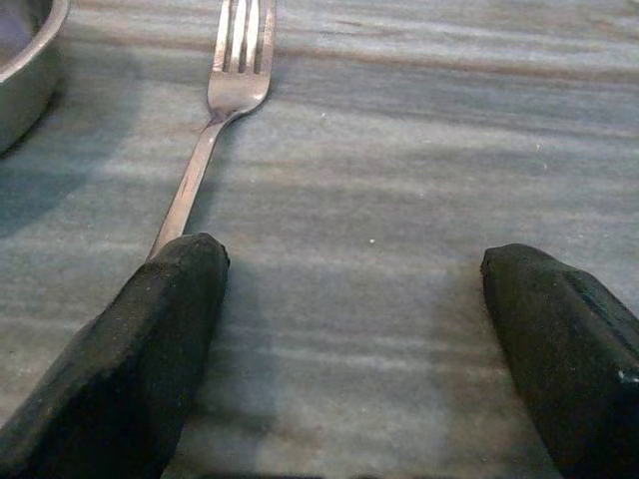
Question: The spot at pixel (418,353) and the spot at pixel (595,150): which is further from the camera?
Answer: The spot at pixel (595,150) is the farther one.

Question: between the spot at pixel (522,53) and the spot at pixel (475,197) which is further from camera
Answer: The spot at pixel (522,53) is deeper.

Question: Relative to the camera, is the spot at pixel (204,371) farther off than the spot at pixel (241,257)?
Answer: No

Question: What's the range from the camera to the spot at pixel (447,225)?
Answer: It's about 11.2 cm away.

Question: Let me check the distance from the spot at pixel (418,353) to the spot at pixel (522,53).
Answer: It comes to 12.9 cm.

